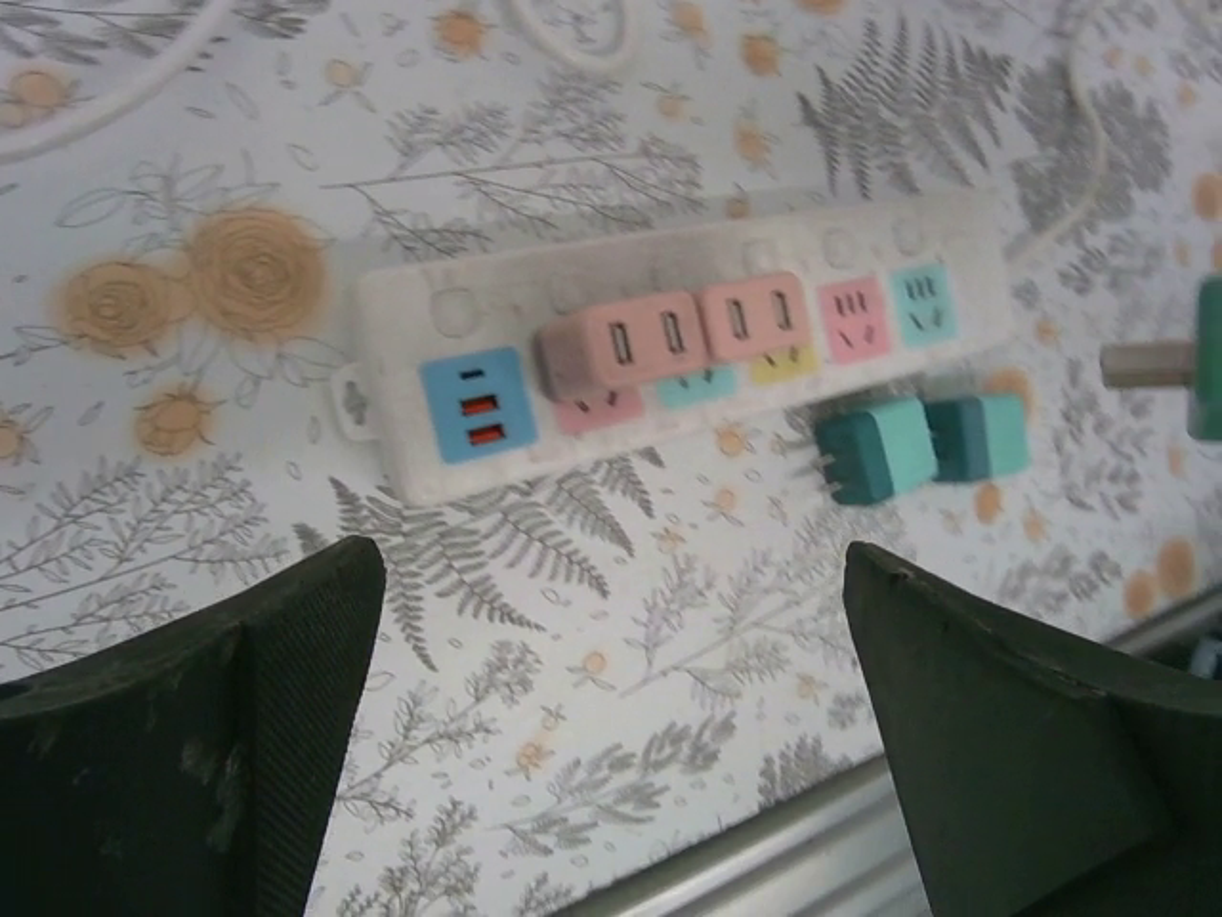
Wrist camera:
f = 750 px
(1) Order the pink plug near (753, 316) and the power strip by distance to the camera: which is closest?
Solution: pink plug
(2) Width across the power strip, please. In millimetres, please. Digits only.
Solution: 75
(3) How wide do my fingers need to spread to hold the blue USB block near (875, 447) in millimetres? Digits only.
Solution: 49
(4) Compute the norm of the vector from the blue USB block near (875, 447) to the pink plug near (753, 316). In millimetres, please. Digits only.
Solution: 118
(5) To pick up the pink plug near (753, 316), how wide is it across in millimetres? Digits only.
Solution: 24
